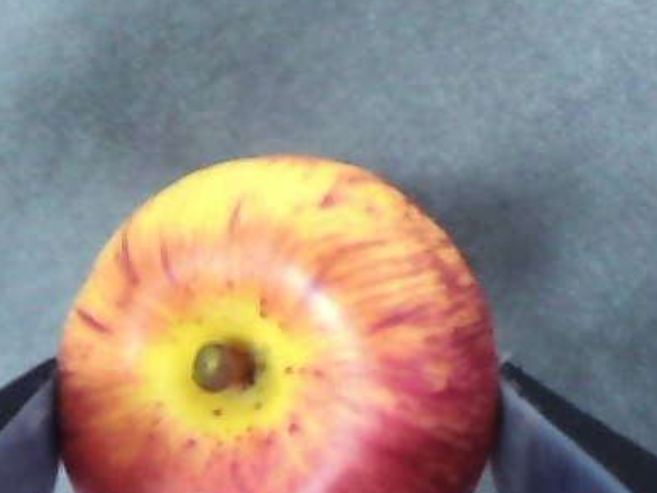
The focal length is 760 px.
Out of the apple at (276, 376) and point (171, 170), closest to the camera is the apple at (276, 376).
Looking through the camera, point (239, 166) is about 0.13 metres away.
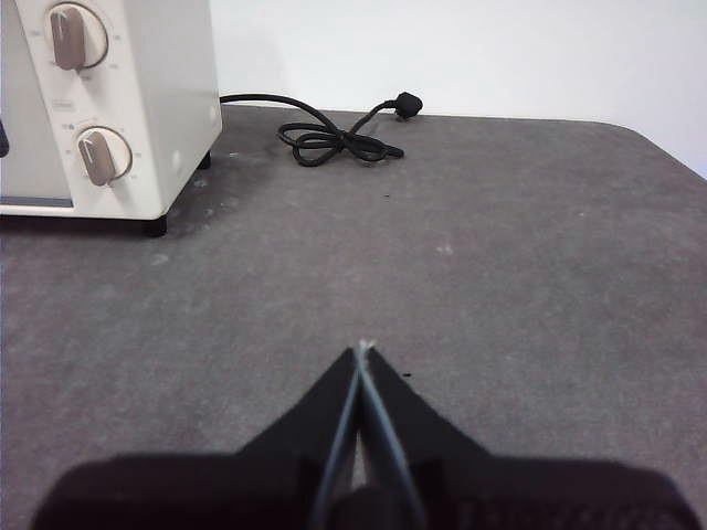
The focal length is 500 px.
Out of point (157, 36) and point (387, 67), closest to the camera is point (157, 36).
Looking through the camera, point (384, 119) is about 0.71 metres away.
